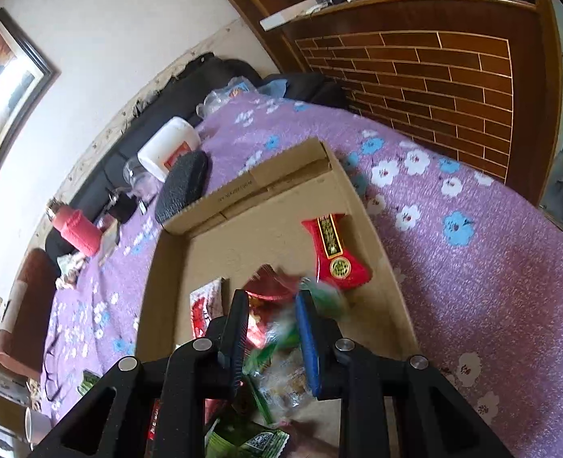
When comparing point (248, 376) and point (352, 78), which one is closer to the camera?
point (248, 376)

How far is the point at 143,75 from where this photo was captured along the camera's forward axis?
1182 mm

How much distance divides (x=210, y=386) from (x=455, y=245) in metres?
0.157

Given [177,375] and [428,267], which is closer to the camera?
[177,375]

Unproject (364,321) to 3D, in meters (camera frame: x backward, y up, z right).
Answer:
(-0.141, -0.057, 0.052)

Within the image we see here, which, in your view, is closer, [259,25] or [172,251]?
[172,251]

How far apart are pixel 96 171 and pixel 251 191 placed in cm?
150.4

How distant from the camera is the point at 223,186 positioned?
243 millimetres

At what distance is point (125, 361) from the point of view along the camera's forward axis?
62 millimetres

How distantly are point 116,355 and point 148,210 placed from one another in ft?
0.936

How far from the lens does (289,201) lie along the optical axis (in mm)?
240

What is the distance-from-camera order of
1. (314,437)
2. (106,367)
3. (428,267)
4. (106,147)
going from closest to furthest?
(314,437) < (428,267) < (106,367) < (106,147)

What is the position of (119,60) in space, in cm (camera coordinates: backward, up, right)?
(-103.9, 107.9, -100.4)

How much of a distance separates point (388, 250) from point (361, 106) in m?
1.013

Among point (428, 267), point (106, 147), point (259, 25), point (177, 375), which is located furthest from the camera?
point (106, 147)

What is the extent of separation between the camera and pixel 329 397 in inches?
2.67

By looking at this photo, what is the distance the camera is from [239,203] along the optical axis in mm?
259

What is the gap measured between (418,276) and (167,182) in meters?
0.351

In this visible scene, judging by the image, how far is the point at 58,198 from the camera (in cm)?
123.6

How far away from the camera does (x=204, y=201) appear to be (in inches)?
9.91

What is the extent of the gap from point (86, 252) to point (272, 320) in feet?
1.963

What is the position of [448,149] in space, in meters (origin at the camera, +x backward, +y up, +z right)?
(-0.701, 0.282, 0.597)

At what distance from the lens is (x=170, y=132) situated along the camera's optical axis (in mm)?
408
